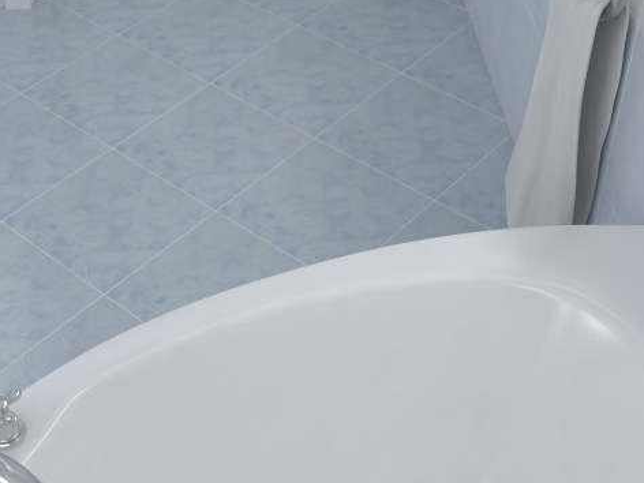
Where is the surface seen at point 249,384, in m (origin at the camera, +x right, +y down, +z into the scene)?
(-0.11, 0.22, 1.85)

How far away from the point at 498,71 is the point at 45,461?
1649mm

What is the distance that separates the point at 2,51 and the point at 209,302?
152 cm

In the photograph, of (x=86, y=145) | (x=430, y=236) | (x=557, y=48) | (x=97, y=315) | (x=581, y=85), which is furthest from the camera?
(x=86, y=145)

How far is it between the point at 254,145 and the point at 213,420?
1061mm

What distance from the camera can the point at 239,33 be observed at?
10.2 ft

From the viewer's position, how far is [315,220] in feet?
8.55

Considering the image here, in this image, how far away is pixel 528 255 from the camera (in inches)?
74.8

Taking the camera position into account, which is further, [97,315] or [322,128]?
[322,128]

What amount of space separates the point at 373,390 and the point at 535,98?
2.27 feet

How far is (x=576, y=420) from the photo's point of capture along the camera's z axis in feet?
6.12

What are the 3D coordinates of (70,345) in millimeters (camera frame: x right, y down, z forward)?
(-489, 204, 2332)

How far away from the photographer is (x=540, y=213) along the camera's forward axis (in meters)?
2.33

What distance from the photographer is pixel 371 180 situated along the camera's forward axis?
8.88 feet

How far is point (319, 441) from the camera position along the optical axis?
6.37 feet

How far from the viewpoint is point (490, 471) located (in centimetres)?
197

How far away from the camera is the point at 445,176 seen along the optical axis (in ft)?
8.92

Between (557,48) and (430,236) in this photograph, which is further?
(430,236)

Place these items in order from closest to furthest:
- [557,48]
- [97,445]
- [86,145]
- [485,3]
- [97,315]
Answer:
[97,445] < [557,48] < [97,315] < [86,145] < [485,3]

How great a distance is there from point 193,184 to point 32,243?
0.38 m

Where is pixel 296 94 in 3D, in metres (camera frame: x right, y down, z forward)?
(-0.06, -0.36, 2.93)

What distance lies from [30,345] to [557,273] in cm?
103

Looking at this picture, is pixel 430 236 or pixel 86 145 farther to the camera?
pixel 86 145
